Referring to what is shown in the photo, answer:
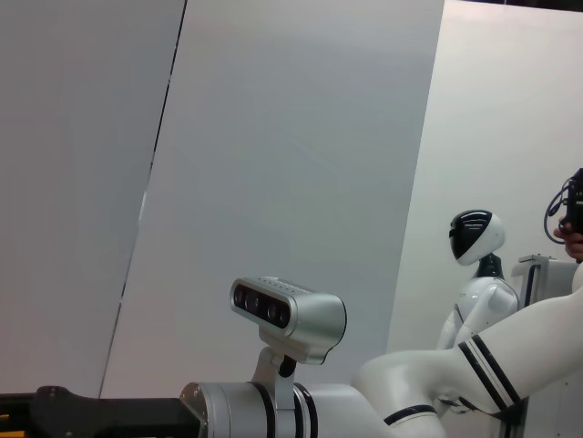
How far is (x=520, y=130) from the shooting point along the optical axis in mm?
2887

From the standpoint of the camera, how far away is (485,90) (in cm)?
294.2

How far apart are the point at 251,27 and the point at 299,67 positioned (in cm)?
10.0

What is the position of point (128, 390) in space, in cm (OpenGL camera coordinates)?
(-23.1, -24.9, -82.5)

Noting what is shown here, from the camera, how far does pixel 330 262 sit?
31.77 inches

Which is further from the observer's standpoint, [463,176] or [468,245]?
[463,176]

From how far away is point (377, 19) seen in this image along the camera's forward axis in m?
0.84

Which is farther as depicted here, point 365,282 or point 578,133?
point 578,133

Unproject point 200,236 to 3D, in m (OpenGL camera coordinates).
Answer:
(-0.128, -0.023, -0.837)

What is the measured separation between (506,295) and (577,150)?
1.39 metres

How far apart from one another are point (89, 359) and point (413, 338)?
2170mm

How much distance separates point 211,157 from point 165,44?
0.601 ft

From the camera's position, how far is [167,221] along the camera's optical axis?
845mm

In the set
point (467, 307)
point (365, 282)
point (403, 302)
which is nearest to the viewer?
point (365, 282)

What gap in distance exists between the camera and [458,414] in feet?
7.81

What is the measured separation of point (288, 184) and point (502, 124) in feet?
7.87

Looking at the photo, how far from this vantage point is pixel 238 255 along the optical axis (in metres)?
0.83

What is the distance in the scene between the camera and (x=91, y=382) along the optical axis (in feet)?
2.65

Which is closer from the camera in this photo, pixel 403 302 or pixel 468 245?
pixel 468 245

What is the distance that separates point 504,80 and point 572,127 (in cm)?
41.6

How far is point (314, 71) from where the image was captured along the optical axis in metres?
0.84

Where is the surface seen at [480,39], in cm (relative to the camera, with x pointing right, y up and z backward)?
(104.2, 97.2, -299.5)

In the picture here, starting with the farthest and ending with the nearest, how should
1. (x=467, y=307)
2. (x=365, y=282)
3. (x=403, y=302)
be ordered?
(x=403, y=302), (x=467, y=307), (x=365, y=282)
